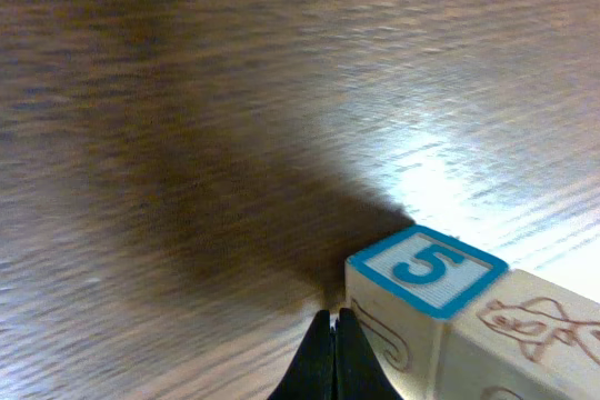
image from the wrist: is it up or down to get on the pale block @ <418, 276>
up

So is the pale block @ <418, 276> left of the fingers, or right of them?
right

